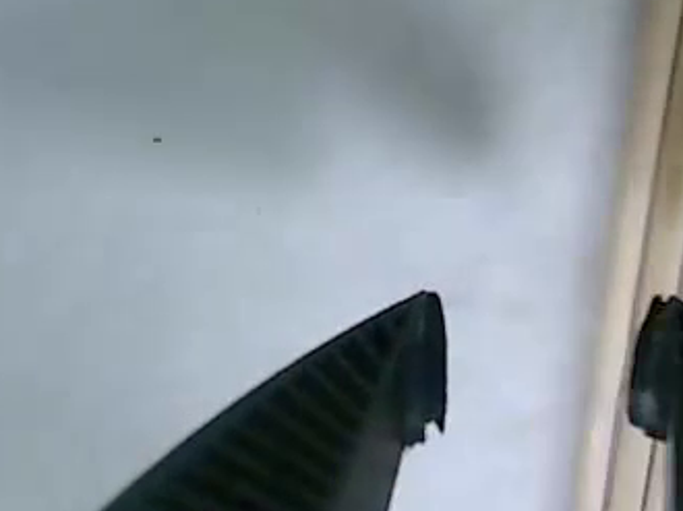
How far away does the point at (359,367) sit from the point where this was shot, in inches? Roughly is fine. 5 inches.
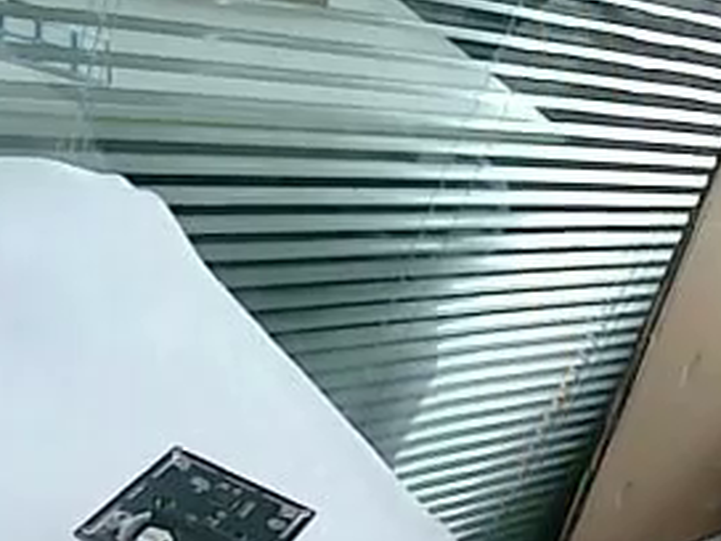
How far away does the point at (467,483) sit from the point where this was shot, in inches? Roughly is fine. 43 inches.
